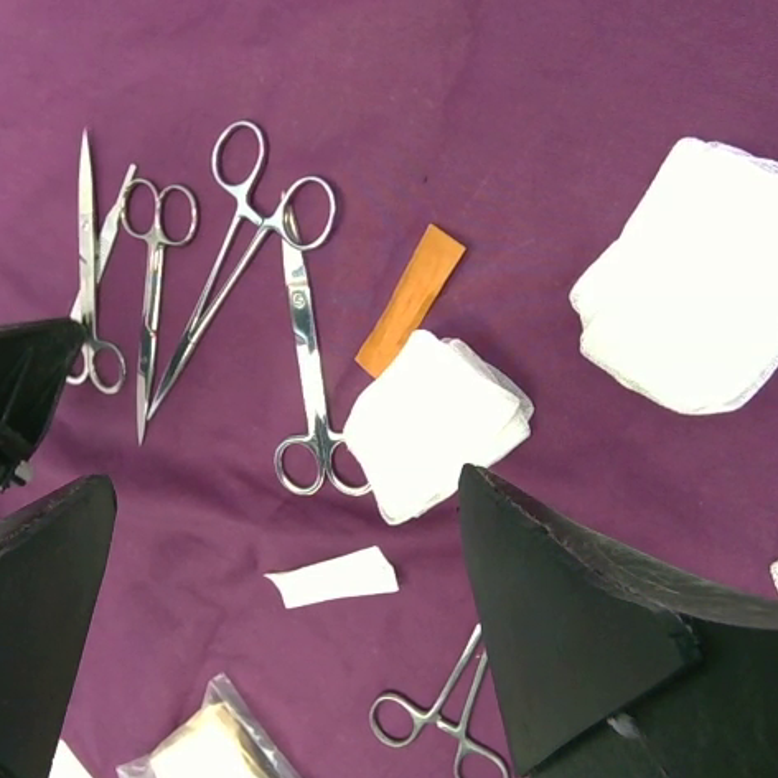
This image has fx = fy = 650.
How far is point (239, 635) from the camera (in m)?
0.344
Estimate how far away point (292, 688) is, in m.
0.334
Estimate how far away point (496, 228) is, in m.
0.234
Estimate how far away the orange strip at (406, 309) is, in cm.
25.6
